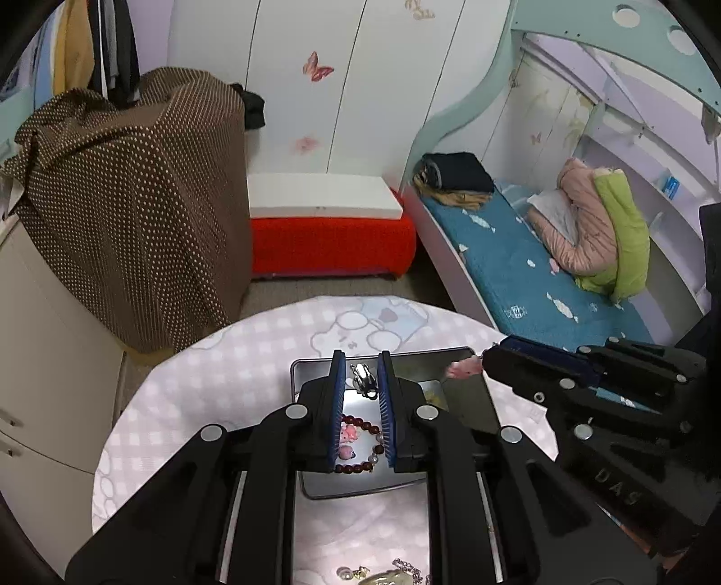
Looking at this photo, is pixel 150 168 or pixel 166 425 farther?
pixel 150 168

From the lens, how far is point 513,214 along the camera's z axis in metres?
1.22

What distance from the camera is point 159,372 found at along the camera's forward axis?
204 mm

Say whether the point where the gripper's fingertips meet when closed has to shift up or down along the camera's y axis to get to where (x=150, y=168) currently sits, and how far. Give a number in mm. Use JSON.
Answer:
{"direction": "up", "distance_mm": 231}

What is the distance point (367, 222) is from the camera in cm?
104.5

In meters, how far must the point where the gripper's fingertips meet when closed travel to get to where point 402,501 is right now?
0.15

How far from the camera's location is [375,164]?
1.21m

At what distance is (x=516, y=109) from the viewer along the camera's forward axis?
3.383ft

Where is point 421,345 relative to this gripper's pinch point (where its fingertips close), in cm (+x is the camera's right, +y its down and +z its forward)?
(6.4, 2.4, 15.4)

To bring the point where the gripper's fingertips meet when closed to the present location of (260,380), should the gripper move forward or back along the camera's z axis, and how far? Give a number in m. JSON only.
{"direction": "forward", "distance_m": 0.097}

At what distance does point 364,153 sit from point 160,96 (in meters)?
0.90

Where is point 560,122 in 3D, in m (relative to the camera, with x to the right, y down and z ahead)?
(1.173, -0.984, 1.078)

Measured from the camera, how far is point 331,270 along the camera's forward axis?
1.19 m

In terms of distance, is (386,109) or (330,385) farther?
(386,109)

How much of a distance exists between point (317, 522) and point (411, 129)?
133.5 cm

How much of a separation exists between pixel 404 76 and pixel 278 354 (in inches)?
46.34

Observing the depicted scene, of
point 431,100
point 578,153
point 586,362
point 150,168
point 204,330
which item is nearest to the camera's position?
point 586,362

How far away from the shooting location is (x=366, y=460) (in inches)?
7.68

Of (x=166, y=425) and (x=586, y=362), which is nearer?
(x=586, y=362)

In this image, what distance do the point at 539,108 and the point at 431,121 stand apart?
0.69 meters

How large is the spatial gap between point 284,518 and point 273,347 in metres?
0.22

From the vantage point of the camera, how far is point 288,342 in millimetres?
259

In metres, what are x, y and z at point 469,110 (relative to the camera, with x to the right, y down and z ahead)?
(0.508, -0.842, 1.022)

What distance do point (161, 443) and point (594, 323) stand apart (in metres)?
1.29

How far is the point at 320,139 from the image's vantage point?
41.68 inches

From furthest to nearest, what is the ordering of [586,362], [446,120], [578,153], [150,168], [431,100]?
[578,153]
[446,120]
[431,100]
[150,168]
[586,362]

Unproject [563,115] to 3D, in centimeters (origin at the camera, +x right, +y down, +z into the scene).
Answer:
(118.3, -101.9, 104.2)
